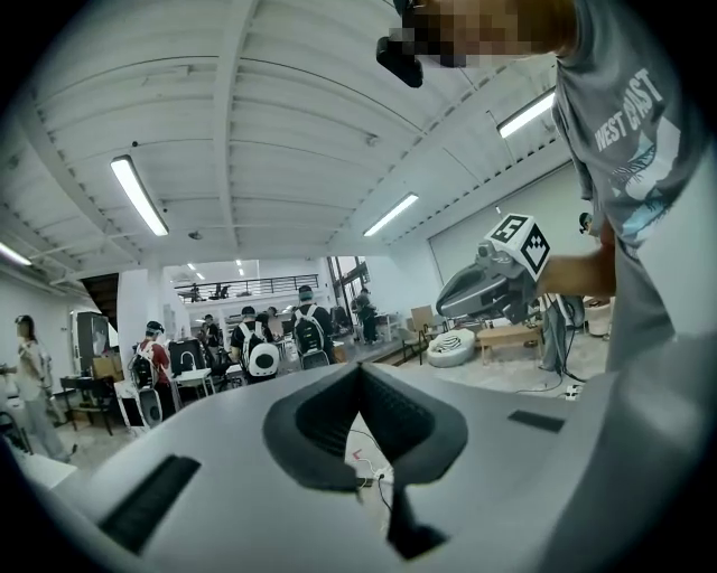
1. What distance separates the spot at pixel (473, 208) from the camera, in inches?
114.5 inches
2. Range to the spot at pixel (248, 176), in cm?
147.8 centimetres
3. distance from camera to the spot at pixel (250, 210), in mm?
2034 millimetres
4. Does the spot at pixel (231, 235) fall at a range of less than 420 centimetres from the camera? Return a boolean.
true
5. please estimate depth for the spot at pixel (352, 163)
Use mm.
1736 millimetres
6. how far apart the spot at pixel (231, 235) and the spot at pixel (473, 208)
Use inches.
172.5 inches
